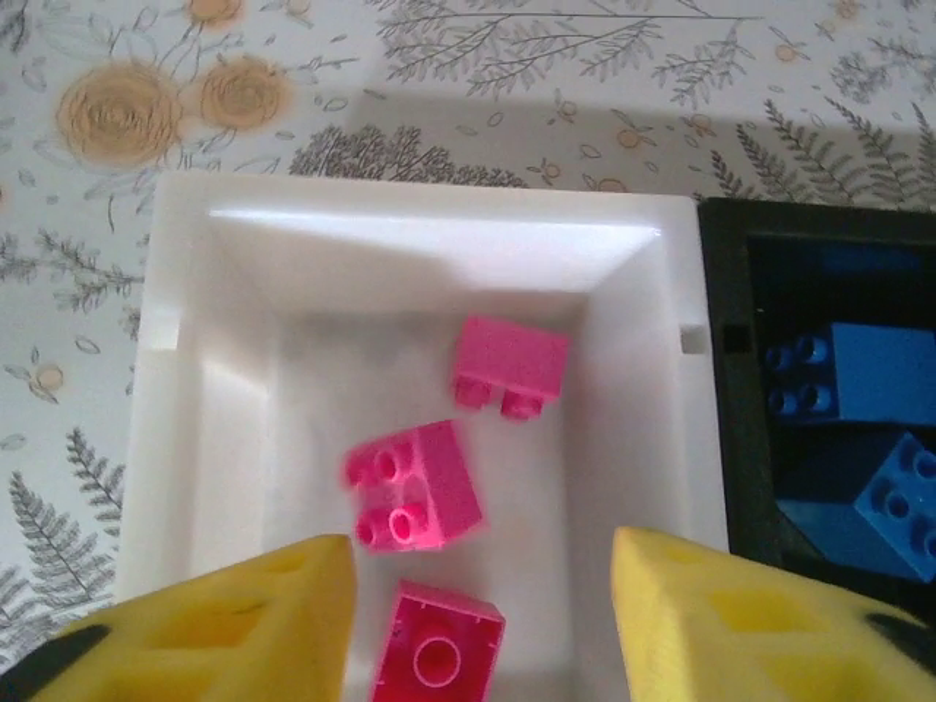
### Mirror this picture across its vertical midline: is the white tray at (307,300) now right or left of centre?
Right.

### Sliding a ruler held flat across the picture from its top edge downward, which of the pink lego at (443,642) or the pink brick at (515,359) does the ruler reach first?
The pink brick.

